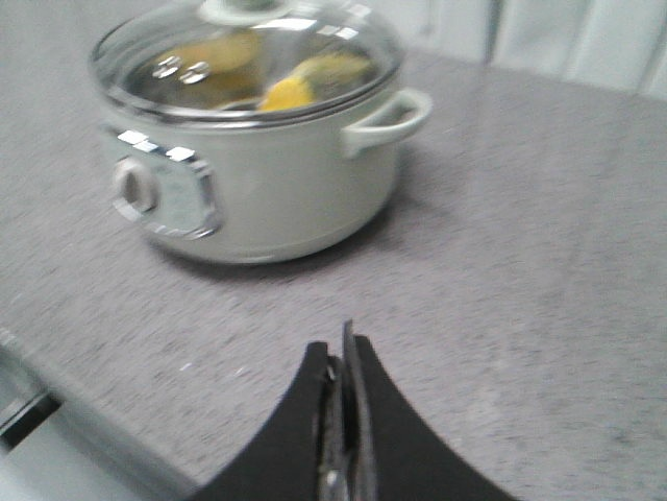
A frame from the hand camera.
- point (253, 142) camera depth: 331 millimetres
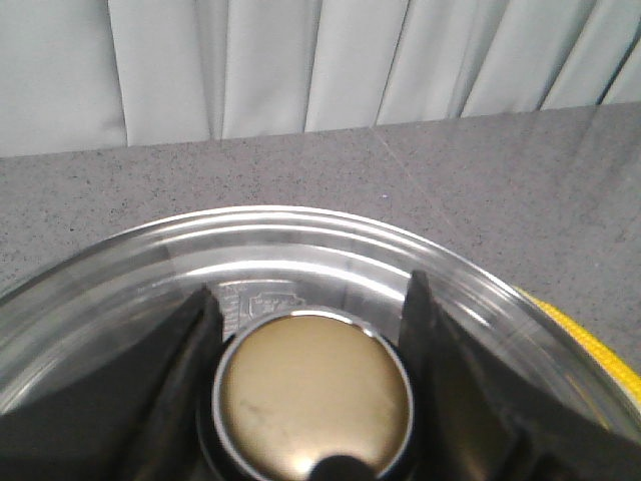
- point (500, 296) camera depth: 180 millimetres
